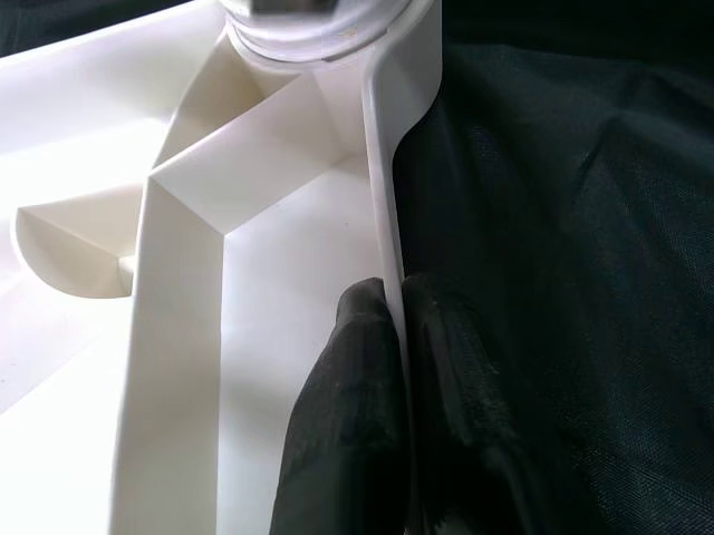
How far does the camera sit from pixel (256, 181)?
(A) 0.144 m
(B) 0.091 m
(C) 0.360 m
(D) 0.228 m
(A) 0.144 m

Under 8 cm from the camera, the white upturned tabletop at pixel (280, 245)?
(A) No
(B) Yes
(A) No

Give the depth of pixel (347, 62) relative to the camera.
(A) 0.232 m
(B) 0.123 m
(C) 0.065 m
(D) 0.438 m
(B) 0.123 m

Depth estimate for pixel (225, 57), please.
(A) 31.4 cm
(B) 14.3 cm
(B) 14.3 cm

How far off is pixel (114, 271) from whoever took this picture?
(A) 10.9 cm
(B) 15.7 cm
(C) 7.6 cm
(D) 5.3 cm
(B) 15.7 cm

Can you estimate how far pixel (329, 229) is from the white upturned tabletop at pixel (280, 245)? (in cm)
1.7 cm.

